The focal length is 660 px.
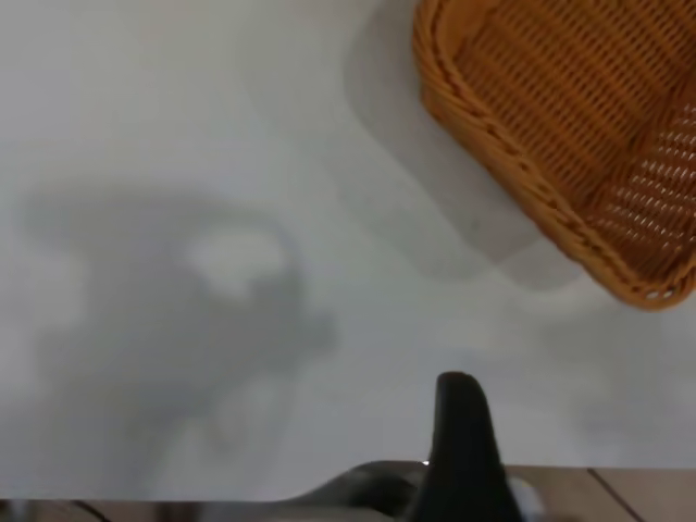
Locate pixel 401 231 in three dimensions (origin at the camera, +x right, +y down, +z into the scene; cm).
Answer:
(2.8, -2.3, 39.6)

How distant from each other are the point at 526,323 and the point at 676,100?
0.565 ft

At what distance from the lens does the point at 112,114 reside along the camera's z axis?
0.351m

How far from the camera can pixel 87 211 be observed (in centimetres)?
34.9

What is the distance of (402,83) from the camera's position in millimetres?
392

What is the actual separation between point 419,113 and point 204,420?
0.215 m

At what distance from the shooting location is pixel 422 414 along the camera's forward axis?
0.356 ft

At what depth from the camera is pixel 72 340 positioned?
34.9 cm

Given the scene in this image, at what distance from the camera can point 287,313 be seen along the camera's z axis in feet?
1.246

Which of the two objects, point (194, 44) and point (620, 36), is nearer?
point (194, 44)

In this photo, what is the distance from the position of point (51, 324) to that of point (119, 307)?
34 mm

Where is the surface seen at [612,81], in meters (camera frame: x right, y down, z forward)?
(0.161, -0.118, 0.421)

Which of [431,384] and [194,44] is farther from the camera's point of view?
[194,44]

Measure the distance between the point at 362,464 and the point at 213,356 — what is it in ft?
0.363

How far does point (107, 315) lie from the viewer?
35.4 cm

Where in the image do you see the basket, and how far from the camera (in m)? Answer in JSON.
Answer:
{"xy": [608, 131], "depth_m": 0.423}

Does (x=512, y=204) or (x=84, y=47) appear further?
(x=512, y=204)

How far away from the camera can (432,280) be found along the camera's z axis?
0.403 meters
